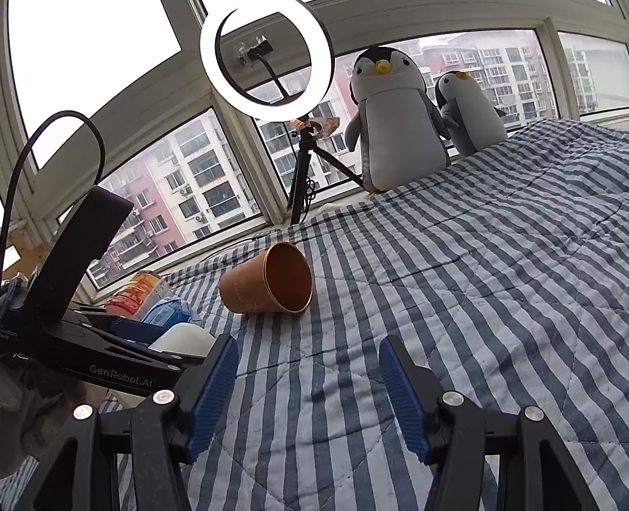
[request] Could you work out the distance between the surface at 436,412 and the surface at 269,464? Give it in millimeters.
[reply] 138 mm
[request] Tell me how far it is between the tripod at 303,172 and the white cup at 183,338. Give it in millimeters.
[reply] 382 mm
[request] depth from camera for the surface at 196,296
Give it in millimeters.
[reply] 442 mm
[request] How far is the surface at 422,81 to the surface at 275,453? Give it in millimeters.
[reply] 608 mm
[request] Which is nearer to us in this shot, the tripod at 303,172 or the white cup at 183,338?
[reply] The white cup
